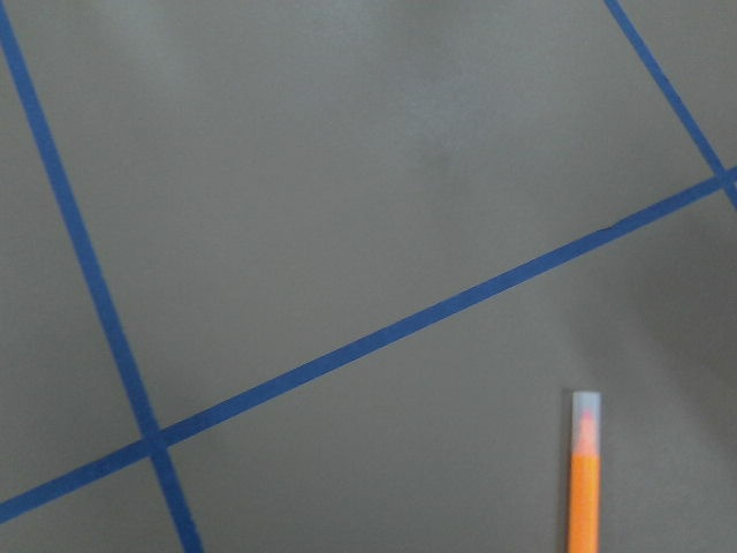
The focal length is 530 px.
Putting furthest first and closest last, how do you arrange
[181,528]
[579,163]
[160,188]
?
1. [579,163]
2. [160,188]
3. [181,528]

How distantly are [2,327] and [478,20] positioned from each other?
1.187 feet

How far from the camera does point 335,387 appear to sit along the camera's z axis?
1.028ft

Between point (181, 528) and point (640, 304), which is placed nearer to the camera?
point (181, 528)

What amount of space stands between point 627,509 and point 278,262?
0.255 metres

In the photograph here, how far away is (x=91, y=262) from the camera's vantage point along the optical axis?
0.314m

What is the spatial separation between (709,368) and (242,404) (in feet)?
0.956

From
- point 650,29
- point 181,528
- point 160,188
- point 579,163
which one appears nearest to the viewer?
point 181,528

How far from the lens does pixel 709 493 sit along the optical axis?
1.055 feet

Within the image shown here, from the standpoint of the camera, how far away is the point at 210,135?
1.109ft

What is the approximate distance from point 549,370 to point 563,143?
15.3 centimetres

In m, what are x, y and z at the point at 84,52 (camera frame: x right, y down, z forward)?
(-0.182, -0.145, 0.341)

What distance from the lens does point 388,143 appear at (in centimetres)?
34.9

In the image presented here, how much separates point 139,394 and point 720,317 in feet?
1.191

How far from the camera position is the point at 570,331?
13.17 inches

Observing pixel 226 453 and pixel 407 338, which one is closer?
pixel 226 453

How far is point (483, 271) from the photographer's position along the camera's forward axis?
337mm

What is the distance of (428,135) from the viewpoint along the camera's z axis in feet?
1.159

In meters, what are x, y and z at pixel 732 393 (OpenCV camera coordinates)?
(0.230, 0.072, 0.336)

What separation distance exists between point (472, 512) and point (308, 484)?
96 mm

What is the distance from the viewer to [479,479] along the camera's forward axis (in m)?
0.310

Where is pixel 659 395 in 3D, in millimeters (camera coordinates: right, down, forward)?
(181, 73, 331)
